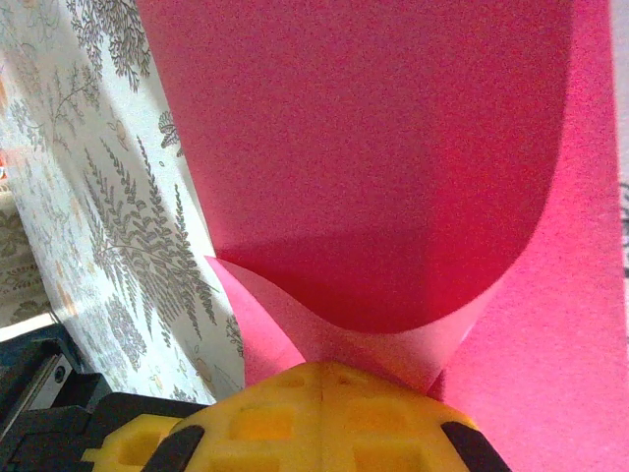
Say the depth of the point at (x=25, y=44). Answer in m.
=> 0.212 m
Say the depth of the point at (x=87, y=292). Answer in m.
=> 0.297 m
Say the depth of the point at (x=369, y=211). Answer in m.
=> 0.070 m
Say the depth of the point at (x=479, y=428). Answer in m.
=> 0.066 m
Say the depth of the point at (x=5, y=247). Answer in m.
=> 0.537 m
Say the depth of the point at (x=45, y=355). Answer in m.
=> 0.137 m
